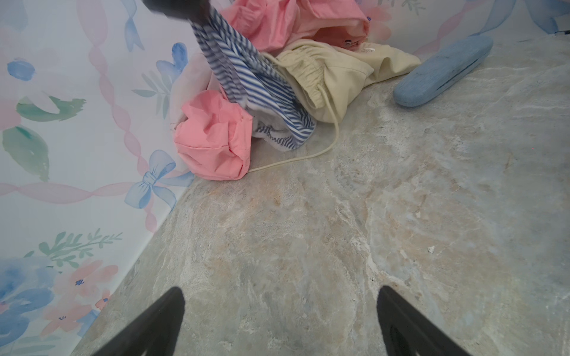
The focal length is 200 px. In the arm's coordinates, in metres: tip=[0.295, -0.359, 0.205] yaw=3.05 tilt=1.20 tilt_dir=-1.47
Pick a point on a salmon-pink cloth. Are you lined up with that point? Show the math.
Salmon-pink cloth: at (212, 137)
Going straight down, the gripper lands at: (354, 331)
Gap right in the image ≈ -0.183 m
Gap up in the image ≈ 0.295 m
Image right, in the arm's axes = (cos(yaw), sin(yaw)) = (cos(3.05), sin(3.05)) = (-0.996, 0.091)
Image up, in the arm's axes = (-sin(yaw), cos(yaw)) = (-0.091, -0.996)
Move = gap right · image right + gap up · image up = -0.183 · (-0.996, 0.091) + 0.295 · (-0.091, -0.996) = (0.155, -0.310) m
New position = tip + move = (0.295, -0.359) + (0.155, -0.310) = (0.450, -0.669) m
Distance to move = √(0.155² + (-0.310)²) = 0.347 m
Lined up (within 0.02 m)? 0.347 ≥ 0.02, so no
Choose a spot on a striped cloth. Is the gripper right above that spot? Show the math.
Striped cloth: at (254, 85)
Going straight down, the gripper lands at: (354, 331)
Gap right in the image ≈ -0.056 m
Gap up in the image ≈ 0.290 m
Image right, in the arm's axes = (cos(yaw), sin(yaw)) = (cos(3.05), sin(3.05)) = (-0.996, 0.091)
Image up, in the arm's axes = (-sin(yaw), cos(yaw)) = (-0.091, -0.996)
Move = gap right · image right + gap up · image up = -0.056 · (-0.996, 0.091) + 0.290 · (-0.091, -0.996) = (0.029, -0.294) m
New position = tip + move = (0.295, -0.359) + (0.029, -0.294) = (0.324, -0.653) m
Distance to move = √(0.029² + (-0.294)²) = 0.295 m
Lined up (within 0.02 m)? 0.295 ≥ 0.02, so no
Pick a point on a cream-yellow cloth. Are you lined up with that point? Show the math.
Cream-yellow cloth: at (311, 63)
Going straight down, the gripper lands at: (354, 331)
Gap right in the image ≈ 0.034 m (measured in the arm's xy plane; from this camera angle, the point appears left of the landing spot)
Gap up in the image ≈ 0.363 m
Image right, in the arm's axes = (cos(yaw), sin(yaw)) = (cos(3.05), sin(3.05)) = (-0.996, 0.091)
Image up, in the arm's axes = (-sin(yaw), cos(yaw)) = (-0.091, -0.996)
Move = gap right · image right + gap up · image up = 0.034 · (-0.996, 0.091) + 0.363 · (-0.091, -0.996) = (-0.067, -0.358) m
New position = tip + move = (0.295, -0.359) + (-0.067, -0.358) = (0.228, -0.717) m
Distance to move = √((-0.067)² + (-0.358)²) = 0.364 m
Lined up (within 0.02 m)? 0.364 ≥ 0.02, so no
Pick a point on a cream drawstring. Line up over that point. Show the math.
Cream drawstring: at (325, 97)
Going straight down, the gripper lands at: (354, 331)
Gap right in the image ≈ 0.040 m (measured in the arm's xy plane; from this camera angle, the point appears left of the landing spot)
Gap up in the image ≈ 0.323 m
Image right, in the arm's axes = (cos(yaw), sin(yaw)) = (cos(3.05), sin(3.05)) = (-0.996, 0.091)
Image up, in the arm's axes = (-sin(yaw), cos(yaw)) = (-0.091, -0.996)
Move = gap right · image right + gap up · image up = 0.040 · (-0.996, 0.091) + 0.323 · (-0.091, -0.996) = (-0.069, -0.318) m
New position = tip + move = (0.295, -0.359) + (-0.069, -0.318) = (0.226, -0.677) m
Distance to move = √((-0.069)² + (-0.318)²) = 0.325 m
Lined up before moving (within 0.02 m)? 0.325 ≥ 0.02, so no
